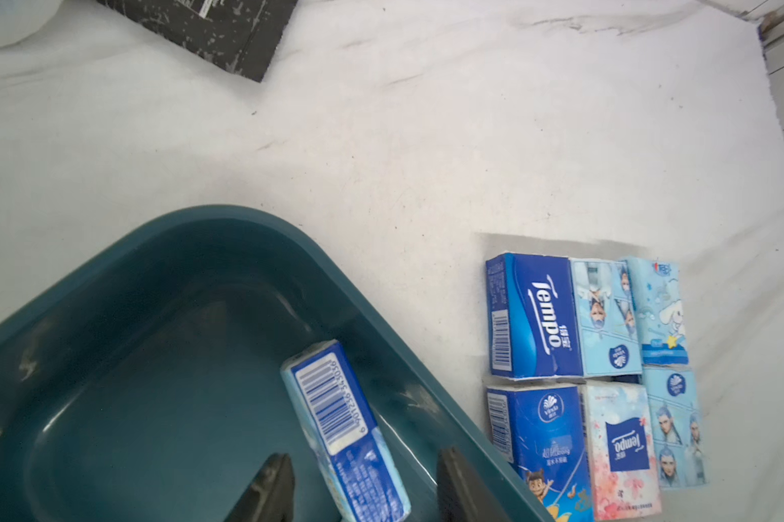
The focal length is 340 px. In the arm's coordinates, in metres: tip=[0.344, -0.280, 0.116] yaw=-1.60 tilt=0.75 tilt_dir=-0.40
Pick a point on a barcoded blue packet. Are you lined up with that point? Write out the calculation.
Barcoded blue packet: at (342, 429)
Spot straight below the gripper: (315, 426)
Error right in the picture ≈ 0.011 m
Error up in the picture ≈ -0.002 m
Picture right, in the arm's axes = (cos(yaw), sin(yaw)) = (cos(-1.60), sin(-1.60)) = (-0.029, -1.000)
Picture up, in the arm's axes = (-sin(yaw), cos(yaw)) = (1.000, -0.029)
Move = error right × picture right + error up × picture up = 0.011 × (-0.029, -1.000) + (-0.002) × (1.000, -0.029) = (-0.002, -0.011) m
Goal = tip + move = (0.344, -0.280) + (-0.002, -0.011) = (0.342, -0.291) m
Distance to move = √((-0.002)² + (-0.011)²) = 0.011 m
Lined up (within 0.02 m)? 0.011 < 0.02, so yes
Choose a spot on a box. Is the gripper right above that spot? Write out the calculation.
Box: at (220, 213)
Spot straight below the gripper: (315, 426)
Error right in the picture ≈ -0.043 m
Error up in the picture ≈ 0.077 m
Picture right, in the arm's axes = (cos(yaw), sin(yaw)) = (cos(-1.60), sin(-1.60)) = (-0.029, -1.000)
Picture up, in the arm's axes = (-sin(yaw), cos(yaw)) = (1.000, -0.029)
Move = error right × picture right + error up × picture up = -0.043 × (-0.029, -1.000) + 0.077 × (1.000, -0.029) = (0.078, 0.041) m
Goal = tip + move = (0.344, -0.280) + (0.078, 0.041) = (0.422, -0.239) m
Distance to move = √(0.078² + 0.041²) = 0.088 m
Lined up (within 0.02 m)? 0.088 ≥ 0.02, so no
